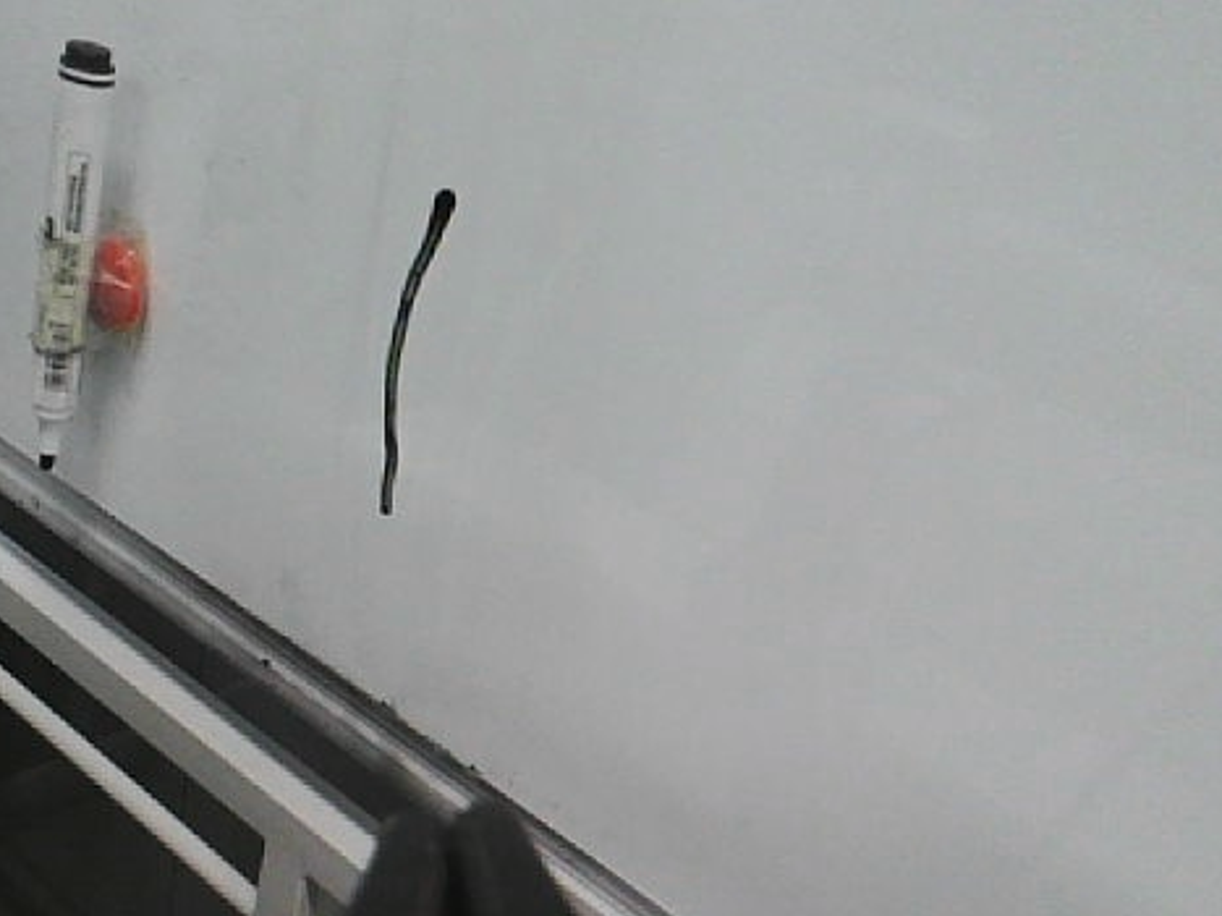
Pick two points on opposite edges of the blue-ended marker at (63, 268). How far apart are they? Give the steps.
Actual size: about 13.4 cm
Opposite edges: (42, 466), (89, 42)
Size in pixels = sqrt((89 - 42)^2 + (466 - 42)^2) = 427 px
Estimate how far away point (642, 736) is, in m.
0.309
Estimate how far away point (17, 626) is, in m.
0.496
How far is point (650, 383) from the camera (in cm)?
28.4
